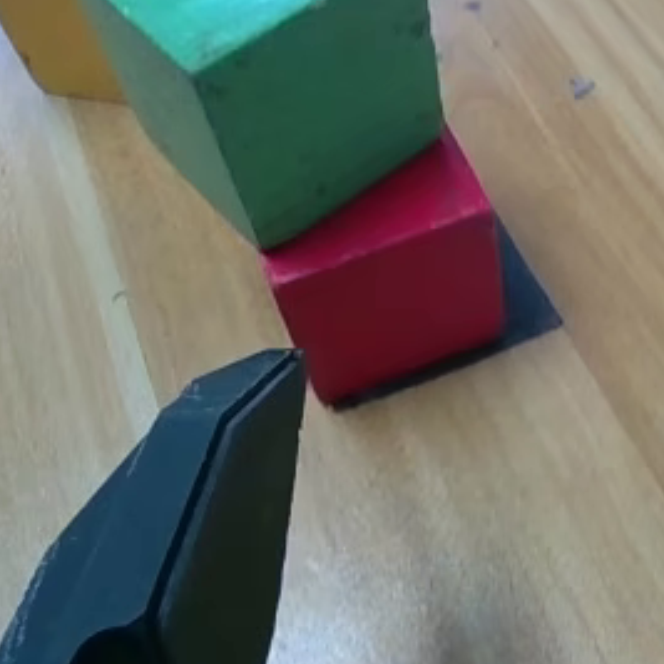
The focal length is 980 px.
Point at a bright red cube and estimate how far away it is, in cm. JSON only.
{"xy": [389, 279], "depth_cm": 16.8}
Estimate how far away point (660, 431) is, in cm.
18.2
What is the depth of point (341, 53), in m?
0.144
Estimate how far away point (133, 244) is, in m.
0.219
